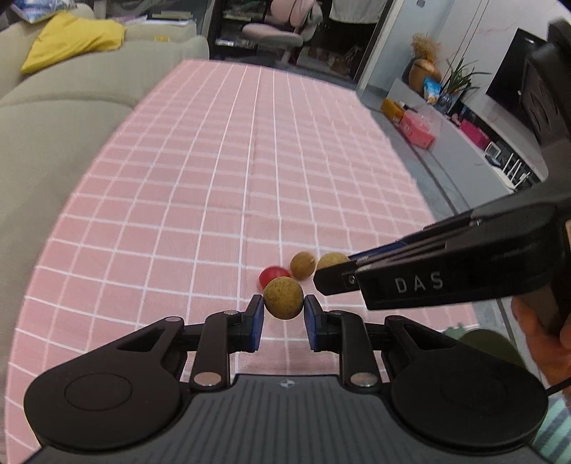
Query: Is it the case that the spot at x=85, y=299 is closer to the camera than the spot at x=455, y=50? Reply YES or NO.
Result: YES
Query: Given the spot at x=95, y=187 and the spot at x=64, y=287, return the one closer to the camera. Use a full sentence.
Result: Between the spot at x=95, y=187 and the spot at x=64, y=287, the one more in the foreground is the spot at x=64, y=287.
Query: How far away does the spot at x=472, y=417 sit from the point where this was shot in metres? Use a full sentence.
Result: In this image, the depth of the spot at x=472, y=417 is roughly 0.038 m.
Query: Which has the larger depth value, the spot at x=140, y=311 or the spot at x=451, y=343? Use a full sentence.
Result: Depth comparison of the spot at x=140, y=311 and the spot at x=451, y=343: the farther is the spot at x=140, y=311.
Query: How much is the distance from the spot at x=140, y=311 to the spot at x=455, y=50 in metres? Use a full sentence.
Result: Measured in 3D, the distance from the spot at x=140, y=311 to the spot at x=455, y=50 is 2.804 m.
